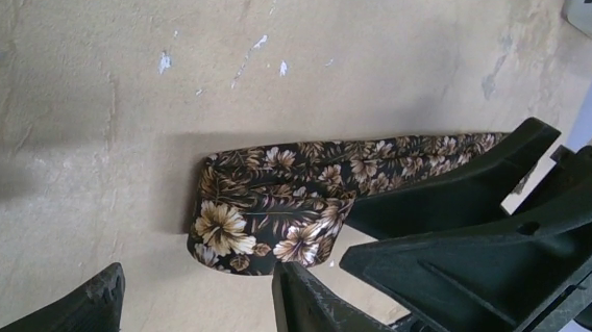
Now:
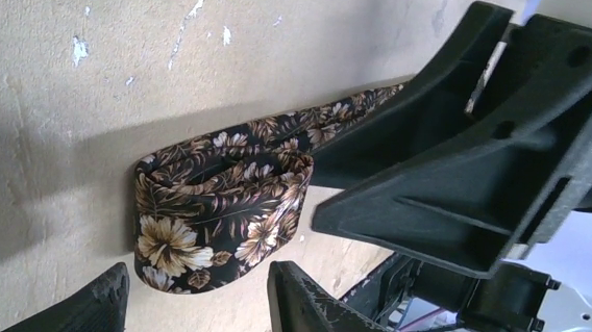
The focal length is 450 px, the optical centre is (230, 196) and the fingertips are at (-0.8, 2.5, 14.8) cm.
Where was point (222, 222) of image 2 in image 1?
[268, 218]
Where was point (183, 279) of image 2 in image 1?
[227, 259]
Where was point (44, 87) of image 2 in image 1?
[134, 86]
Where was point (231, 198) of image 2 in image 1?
[279, 199]
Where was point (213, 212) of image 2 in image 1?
[262, 207]
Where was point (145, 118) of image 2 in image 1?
[207, 123]
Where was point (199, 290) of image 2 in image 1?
[238, 272]
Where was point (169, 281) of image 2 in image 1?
[215, 259]
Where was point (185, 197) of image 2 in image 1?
[243, 190]
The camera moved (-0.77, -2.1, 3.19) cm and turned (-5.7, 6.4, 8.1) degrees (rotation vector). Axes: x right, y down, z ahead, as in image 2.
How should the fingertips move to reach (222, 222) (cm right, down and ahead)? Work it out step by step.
Match in image 1: (268, 218)
Lens distortion: small
With the camera's turn undone = (268, 218) rotated by (5.7, -6.4, -8.1) degrees = (217, 171)
Disparity in y = 171 - 222 = -51 px
Pixels from centre = 171 - 196 = -25 px
Depth = (focal length · move down - pixels from centre · move ahead) / disparity = (450 · (-2.1) - (-25) · 3.19) / (-51) = (-945 - (-79.75)) / (-51) = -865.25 / (-51) = 17.0 cm
Right of the camera = (x - centre x) · depth / focal length = (222 - 230) · 17.0 / 450 = -0.3 cm
Down from the camera = (y - centre y) · depth / focal length = (222 - 196) · 17.0 / 450 = 1.0 cm
From the fingertips = (right, down, depth) - fingertips = (-0.3, 1.0, 17.0) - (-0.8, 2.5, 14.8) = (0.5, -1.5, 2.2) cm
Between the fingers? no
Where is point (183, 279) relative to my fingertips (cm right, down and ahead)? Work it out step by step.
Match in image 1: (227, 259)
Lens distortion: small
With the camera's turn undone = (227, 259) rotated by (5.7, -6.4, -8.1) degrees = (183, 218)
Disparity in y = 218 - 279 = -61 px
Pixels from centre = 218 - 196 = 22 px
Depth = (focal length · move down - pixels from centre · move ahead) / disparity = (450 · (-2.1) - 22 · 3.19) / (-61) = (-945 - 70.18) / (-61) = -1015.18 / (-61) = 16.6 cm
Right of the camera = (x - centre x) · depth / focal length = (183 - 230) · 16.6 / 450 = -1.7 cm
Down from the camera = (y - centre y) · depth / focal length = (279 - 196) · 16.6 / 450 = 3.1 cm
From the fingertips = (right, down, depth) - fingertips = (-1.7, 3.1, 16.6) - (-0.8, 2.5, 14.8) = (-0.9, 0.6, 1.8) cm
Between the fingers? maybe
